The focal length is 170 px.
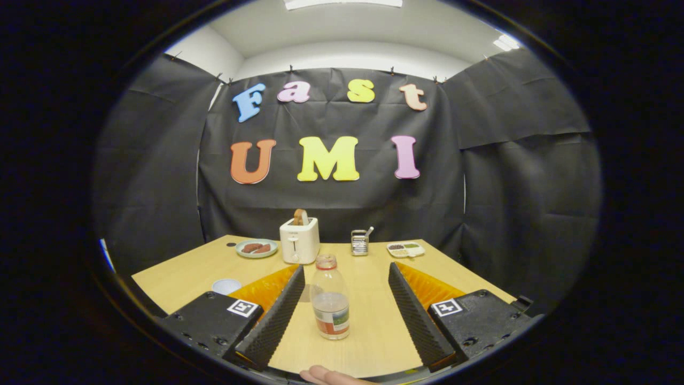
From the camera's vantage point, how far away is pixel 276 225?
94.3 centimetres

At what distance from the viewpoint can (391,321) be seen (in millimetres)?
293

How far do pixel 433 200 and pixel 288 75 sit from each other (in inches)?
59.08

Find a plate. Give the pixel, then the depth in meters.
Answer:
(257, 248), 0.693 meters

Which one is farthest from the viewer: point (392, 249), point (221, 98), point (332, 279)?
point (221, 98)

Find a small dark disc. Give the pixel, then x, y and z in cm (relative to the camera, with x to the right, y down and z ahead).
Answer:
[231, 245], at (-59.4, 27.1, 72.4)

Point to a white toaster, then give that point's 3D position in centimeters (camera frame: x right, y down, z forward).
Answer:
[299, 240], at (-17.1, 17.2, 59.5)

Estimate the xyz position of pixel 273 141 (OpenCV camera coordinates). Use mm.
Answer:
(-452, -406, 959)

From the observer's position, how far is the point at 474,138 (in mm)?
830

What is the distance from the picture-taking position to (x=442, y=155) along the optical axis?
98.3 centimetres

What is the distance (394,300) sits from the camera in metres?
0.38

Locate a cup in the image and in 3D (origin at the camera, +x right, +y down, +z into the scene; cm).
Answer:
(226, 285), at (-29.2, 23.8, 29.5)

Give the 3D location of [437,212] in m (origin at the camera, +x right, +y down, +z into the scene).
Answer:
(0.560, 0.097, 0.987)

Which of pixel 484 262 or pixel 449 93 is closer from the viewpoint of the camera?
pixel 484 262

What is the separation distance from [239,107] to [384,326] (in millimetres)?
1583

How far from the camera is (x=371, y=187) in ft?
3.12

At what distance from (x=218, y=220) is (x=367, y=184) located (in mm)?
1025

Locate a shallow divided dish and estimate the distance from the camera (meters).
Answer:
(405, 249), 0.698 meters

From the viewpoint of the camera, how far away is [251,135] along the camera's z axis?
0.96 m

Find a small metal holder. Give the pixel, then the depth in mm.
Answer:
(360, 241), 718 mm

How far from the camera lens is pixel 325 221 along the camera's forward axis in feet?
3.07

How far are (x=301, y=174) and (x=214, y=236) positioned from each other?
82.9cm
